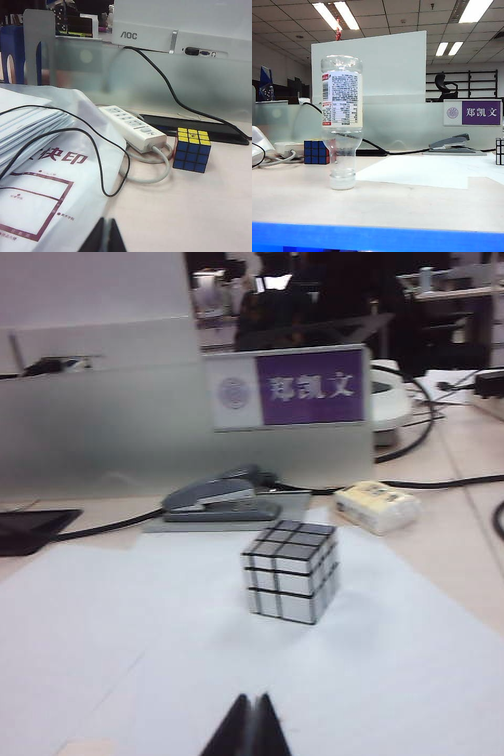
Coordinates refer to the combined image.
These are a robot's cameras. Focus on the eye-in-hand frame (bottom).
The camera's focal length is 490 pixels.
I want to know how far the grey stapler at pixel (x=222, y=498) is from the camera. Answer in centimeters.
55.0cm

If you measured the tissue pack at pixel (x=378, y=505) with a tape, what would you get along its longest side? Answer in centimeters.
8.0cm

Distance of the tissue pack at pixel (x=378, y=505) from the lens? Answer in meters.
0.496m

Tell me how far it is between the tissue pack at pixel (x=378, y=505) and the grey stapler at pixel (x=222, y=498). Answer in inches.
6.9in

